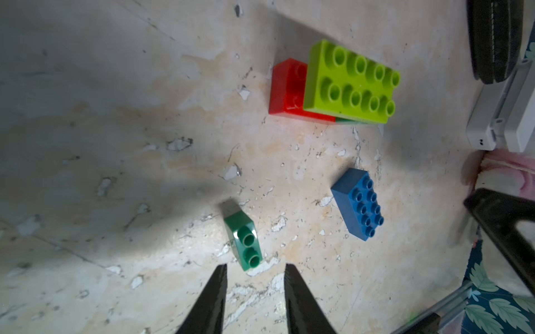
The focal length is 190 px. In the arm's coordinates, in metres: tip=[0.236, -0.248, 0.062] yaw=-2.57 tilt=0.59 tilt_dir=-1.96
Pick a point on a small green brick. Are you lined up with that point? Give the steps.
Small green brick: pixel (244, 240)
Where the gripper would land: (237, 245)
Gap right in the picture ≈ 0.004 m
Gap up in the picture ≈ 0.003 m
Picture right, in the arm's axes = (cos(yaw), sin(yaw)) = (cos(-2.57), sin(-2.57)) = (-0.841, -0.541)
Picture up, in the arm's axes = (-sin(yaw), cos(yaw)) = (0.541, -0.841)
Move = gap right * picture right + gap up * picture up = 0.004 * (-0.841, -0.541) + 0.003 * (0.541, -0.841) = (-0.002, -0.005) m
Goal = tip + move = (0.236, -0.248) + (-0.002, -0.005) = (0.234, -0.253) m
Distance to move = sqrt((-0.002)^2 + (-0.005)^2) = 0.005 m
Lined up (within 0.02 m)? 0.005 < 0.02, so yes
